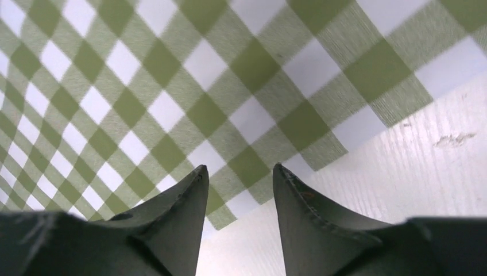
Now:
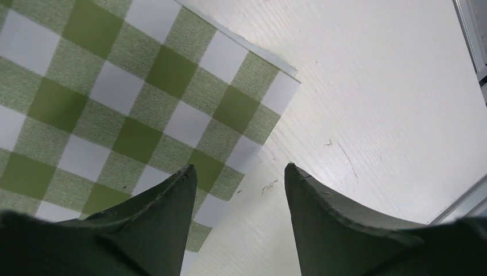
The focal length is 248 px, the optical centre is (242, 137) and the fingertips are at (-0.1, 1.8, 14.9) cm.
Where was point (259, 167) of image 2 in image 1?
[457, 102]
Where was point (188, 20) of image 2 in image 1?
out of view
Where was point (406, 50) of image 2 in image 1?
out of view
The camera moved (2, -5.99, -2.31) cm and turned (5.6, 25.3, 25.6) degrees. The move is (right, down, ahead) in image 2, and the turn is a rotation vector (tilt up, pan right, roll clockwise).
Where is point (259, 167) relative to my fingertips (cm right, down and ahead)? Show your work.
Same point in image 1: (457, 102)
Lens distortion: small
With the camera's turn undone = (457, 102) rotated by (-5.6, -25.3, -25.6) degrees = (290, 82)
Shift in y = 82 − 167 = -85 px
Pixels from centre = 82 − 137 = -55 px
Depth = (focal length × move down − pixels from centre × move ahead) ÷ shift = (248 × (-5.99) − (-55) × (-2.31)) ÷ (-85) = (-1485.52 − 127.05) ÷ (-85) = -1612.57 ÷ (-85) = 19.0 cm
Right of the camera = (x − centre x) × depth ÷ focal length = (259 − 242) × 19.0 ÷ 248 = 1.3 cm
Down from the camera = (y − centre y) × depth ÷ focal length = (167 − 137) × 19.0 ÷ 248 = 2.3 cm
From the fingertips = (right, down, depth) − fingertips = (1.3, 2.3, 19.0) − (-0.1, 1.8, 14.9) = (1.4, 0.5, 4.1) cm
Between the fingers? no
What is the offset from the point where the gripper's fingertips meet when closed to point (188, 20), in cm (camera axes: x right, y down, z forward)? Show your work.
Same point in image 1: out of view, so can't triangulate
Depth by eye ≈ 15.1 cm
Right of the camera = (x − centre x) × depth ÷ focal length = (188 − 242) × 15.1 ÷ 248 = -3.3 cm
Down from the camera = (y − centre y) × depth ÷ focal length = (20 − 137) × 15.1 ÷ 248 = -7.1 cm
From the fingertips = (right, down, depth) − fingertips = (-3.3, -7.1, 15.1) − (-0.1, 1.8, 14.9) = (-3.2, -8.9, 0.2) cm
Between the fingers? no
